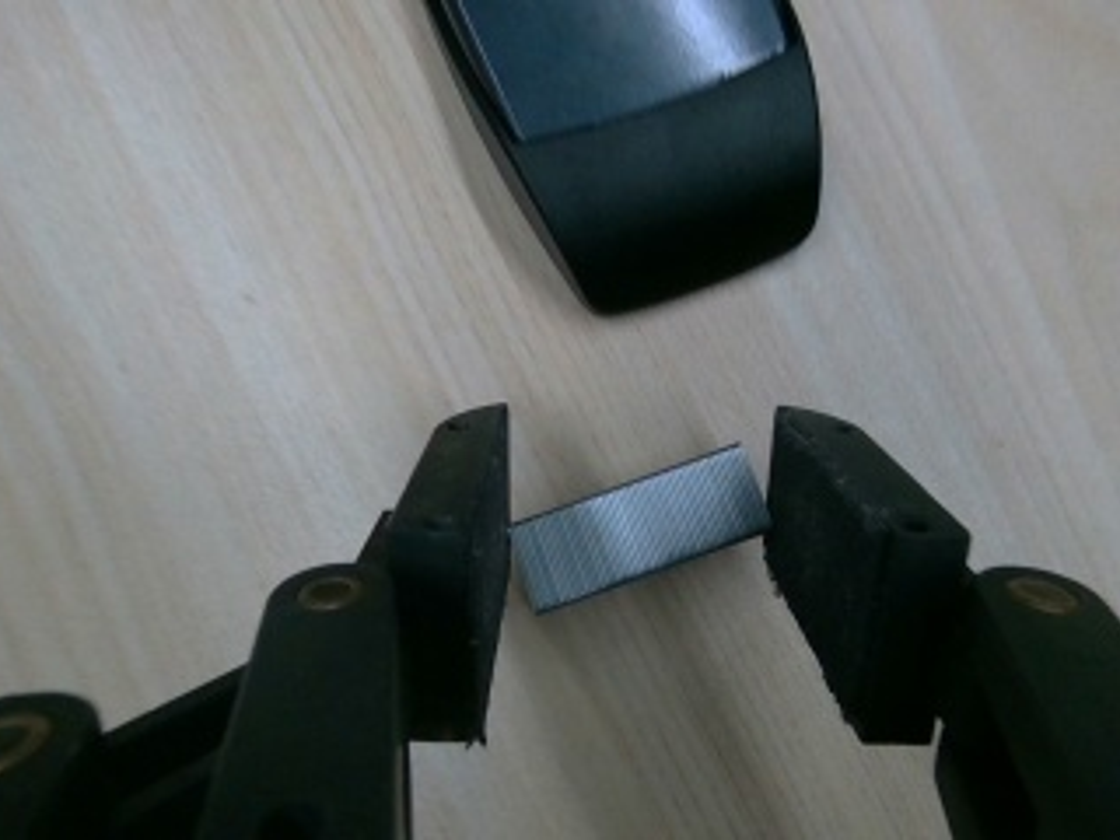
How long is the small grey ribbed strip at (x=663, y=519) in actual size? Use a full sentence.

In real life, the small grey ribbed strip at (x=663, y=519) is about 2.9 cm long.

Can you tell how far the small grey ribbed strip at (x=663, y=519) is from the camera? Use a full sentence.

The z-distance from the camera to the small grey ribbed strip at (x=663, y=519) is 8.6 cm.

